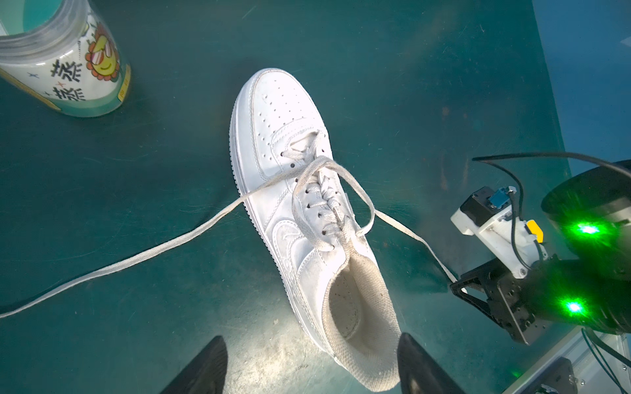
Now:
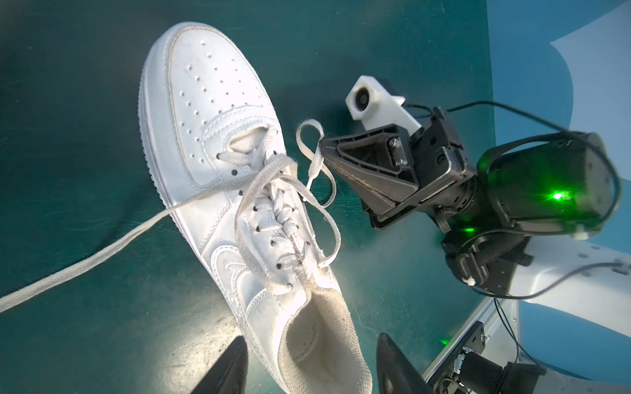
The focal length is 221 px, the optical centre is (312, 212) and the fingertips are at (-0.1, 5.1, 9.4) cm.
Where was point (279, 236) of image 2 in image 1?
[324, 209]
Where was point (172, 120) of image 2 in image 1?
[252, 132]
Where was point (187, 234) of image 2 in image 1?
[256, 215]
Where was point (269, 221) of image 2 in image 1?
[317, 199]
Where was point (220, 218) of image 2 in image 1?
[281, 200]
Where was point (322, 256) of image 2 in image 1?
[358, 227]
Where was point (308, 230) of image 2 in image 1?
[348, 210]
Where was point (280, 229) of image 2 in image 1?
[325, 204]
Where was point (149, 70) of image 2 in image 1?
[239, 102]
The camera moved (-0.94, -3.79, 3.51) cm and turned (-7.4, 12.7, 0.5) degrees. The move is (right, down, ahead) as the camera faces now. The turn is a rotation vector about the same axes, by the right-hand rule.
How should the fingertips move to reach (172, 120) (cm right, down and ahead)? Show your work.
Same point in image 1: (252, 132)
Lens distortion: small, but non-square pixels can throw off triangulation
Estimated depth: about 14.6 cm
Right of the camera: about -9.2 cm
Down from the camera: about -5.7 cm
From the fingertips = (right, down, depth) - fingertips = (-9.2, -5.7, 14.6) - (-0.1, 5.1, 9.4) = (-9.1, -10.8, 5.2) cm
Would closing now pinch that exact spot? no
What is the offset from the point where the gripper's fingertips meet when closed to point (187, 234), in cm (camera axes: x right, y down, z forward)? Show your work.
Same point in image 1: (256, 215)
Lens distortion: small
Corrected for the turn = (256, 215) rotated by (7.4, -12.7, -0.5) degrees = (199, 186)
Disparity in y = 186 - 234 = -48 px
Pixels from centre = 186 - 212 = -26 px
Depth = (focal length * move down - pixels from centre * move ahead) / disparity = (221 * (-3.79) - (-26) * 3.51) / (-48) = (-837.59 - (-91.26)) / (-48) = -746.33 / (-48) = 15.5 cm
Right of the camera: about -8.7 cm
Down from the camera: about 1.4 cm
From the fingertips = (right, down, depth) - fingertips = (-8.7, 1.4, 15.5) - (-0.1, 5.1, 9.4) = (-8.6, -3.7, 6.1) cm
Would closing now pinch that exact spot? no
